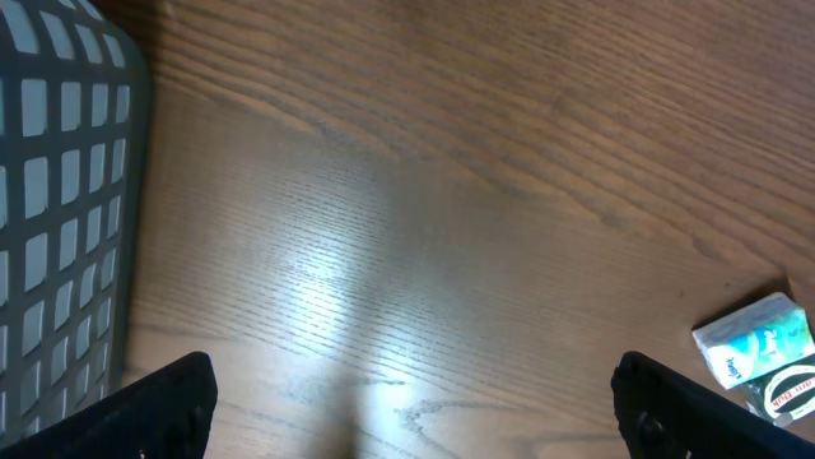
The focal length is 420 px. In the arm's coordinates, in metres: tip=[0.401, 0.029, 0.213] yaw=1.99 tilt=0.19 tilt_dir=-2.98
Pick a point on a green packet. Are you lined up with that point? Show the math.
Green packet: pixel (757, 339)
Spot straight below the gripper: (393, 197)
Offset right in the picture ~ 0.288 m
Offset up in the picture ~ -0.109 m
Picture right, in the arm's axes = (cos(yaw), sin(yaw)) = (cos(1.99), sin(1.99)) = (-0.407, 0.913)
Picture up, in the arm's axes = (-sin(yaw), cos(yaw)) = (-0.913, -0.407)
Move = offset right * picture right + offset up * picture up = 0.288 * (-0.407, 0.913) + (-0.109) * (-0.913, -0.407) = (-0.018, 0.307) m
Goal = tip + move = (0.401, 0.029) + (-0.018, 0.307) = (0.383, 0.336) m
Length of the move = sqrt((-0.018)**2 + 0.307**2) = 0.308 m
Lined up (within 0.02 m)? 0.308 >= 0.02, so no
